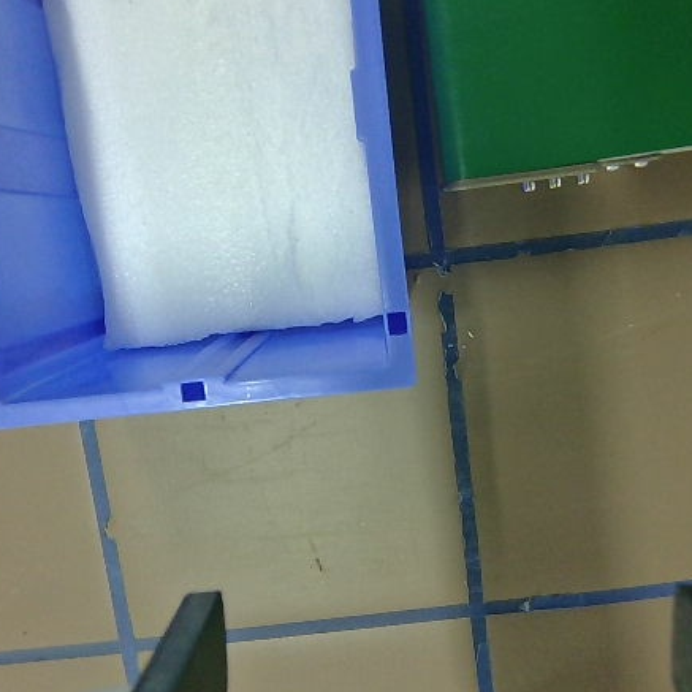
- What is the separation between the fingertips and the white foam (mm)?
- ~307 mm.
